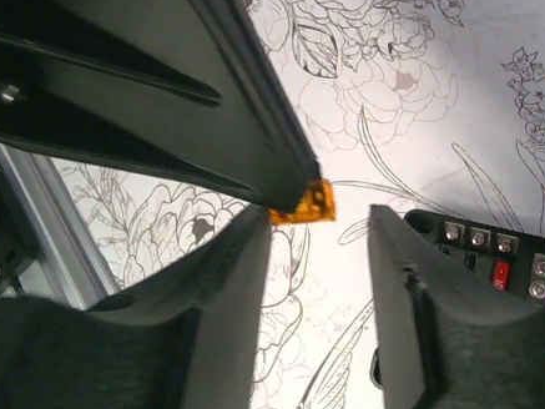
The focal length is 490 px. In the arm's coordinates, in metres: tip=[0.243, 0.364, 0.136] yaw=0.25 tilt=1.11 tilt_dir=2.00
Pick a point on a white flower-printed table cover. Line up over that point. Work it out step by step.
White flower-printed table cover: pixel (529, 87)
Where the gripper would land: (308, 215)
Offset right in the image ~ 0.074 m
Offset up in the image ~ 0.074 m
Image right, in the arm's axes = (cos(yaw), sin(yaw)) = (cos(0.25), sin(0.25)) = (0.969, 0.247)
Image up, in the arm's axes = (-sin(yaw), cos(yaw)) = (-0.247, 0.969)
Move = offset right * image right + offset up * image up = 0.074 * (0.969, 0.247) + 0.074 * (-0.247, 0.969) = (0.053, 0.090) m
Goal = tip + move = (0.243, 0.364) + (0.053, 0.090) = (0.296, 0.454) m
Distance to move = sqrt(0.053**2 + 0.090**2) = 0.104 m
Lined up before the move (within 0.02 m)? 0.104 >= 0.02, so no
